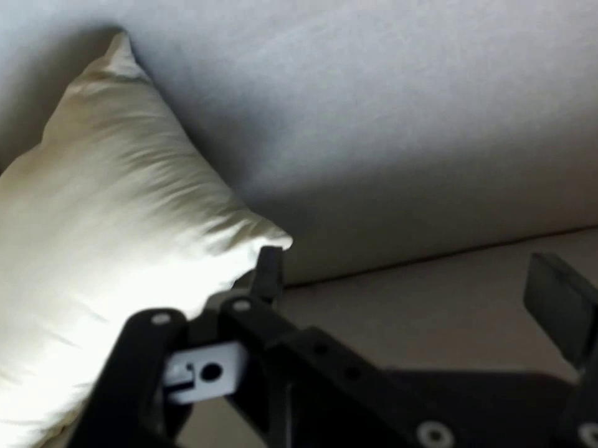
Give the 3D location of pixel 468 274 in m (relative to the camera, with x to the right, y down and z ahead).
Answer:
(0.180, 0.054, 0.480)

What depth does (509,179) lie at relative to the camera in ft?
1.565

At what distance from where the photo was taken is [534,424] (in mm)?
81

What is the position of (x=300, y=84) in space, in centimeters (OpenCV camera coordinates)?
(0.2, -14.1, 45.9)

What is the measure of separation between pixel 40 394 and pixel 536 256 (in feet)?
1.429

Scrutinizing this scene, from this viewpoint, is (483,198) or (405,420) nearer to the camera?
(405,420)

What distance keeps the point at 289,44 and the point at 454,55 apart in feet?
0.513

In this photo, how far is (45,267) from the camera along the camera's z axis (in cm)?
40.2

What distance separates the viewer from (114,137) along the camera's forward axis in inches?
16.37

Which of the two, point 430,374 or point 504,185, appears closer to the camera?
point 430,374

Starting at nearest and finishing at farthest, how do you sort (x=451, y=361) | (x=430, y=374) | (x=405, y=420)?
(x=405, y=420) → (x=430, y=374) → (x=451, y=361)

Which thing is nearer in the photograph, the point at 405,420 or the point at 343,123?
the point at 405,420

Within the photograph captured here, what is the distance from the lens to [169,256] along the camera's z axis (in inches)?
15.30

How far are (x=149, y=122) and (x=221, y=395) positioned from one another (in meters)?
0.372

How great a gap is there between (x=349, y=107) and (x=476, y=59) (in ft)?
0.415

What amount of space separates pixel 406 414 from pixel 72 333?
395 millimetres

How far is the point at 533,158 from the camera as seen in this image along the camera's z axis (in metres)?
0.464

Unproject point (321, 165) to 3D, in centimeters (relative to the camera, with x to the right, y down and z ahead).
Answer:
(2.4, -6.4, 49.9)

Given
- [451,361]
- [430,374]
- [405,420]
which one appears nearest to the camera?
[405,420]

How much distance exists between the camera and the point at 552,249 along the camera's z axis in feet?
1.557

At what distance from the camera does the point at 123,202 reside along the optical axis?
0.397m

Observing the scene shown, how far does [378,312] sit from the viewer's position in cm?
48.6

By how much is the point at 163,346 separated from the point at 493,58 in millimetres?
429
